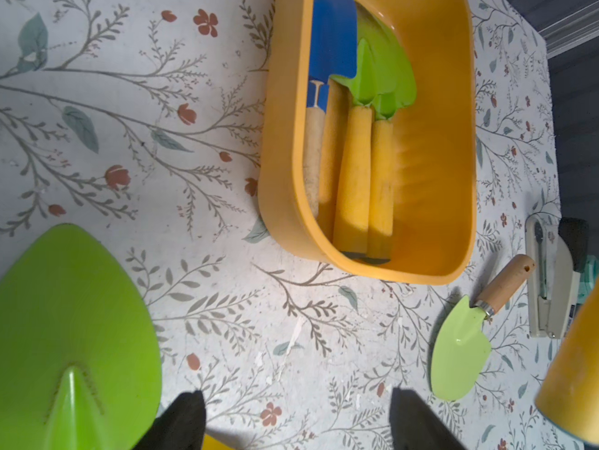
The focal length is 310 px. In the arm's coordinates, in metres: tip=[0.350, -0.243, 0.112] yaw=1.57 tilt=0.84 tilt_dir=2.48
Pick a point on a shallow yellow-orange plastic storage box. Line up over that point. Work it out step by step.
Shallow yellow-orange plastic storage box: pixel (442, 149)
Spot straight below the gripper: (197, 352)
Error right in the picture ≈ 0.183 m
Error up in the picture ≈ 0.138 m
Picture right, in the arm's axes = (cos(yaw), sin(yaw)) = (cos(1.57), sin(1.57)) = (0.001, 1.000)
Picture up, in the arm's axes = (-sin(yaw), cos(yaw)) = (-1.000, 0.001)
Move = error right × picture right + error up × picture up = 0.183 × (0.001, 1.000) + 0.138 × (-1.000, 0.001) = (-0.138, 0.183) m
New position = tip + move = (0.350, -0.243) + (-0.138, 0.183) = (0.212, -0.060) m
Distance to move = √((-0.138)² + 0.183²) = 0.229 m
Lined up before the move (within 0.02 m)? 0.229 ≥ 0.02, so no
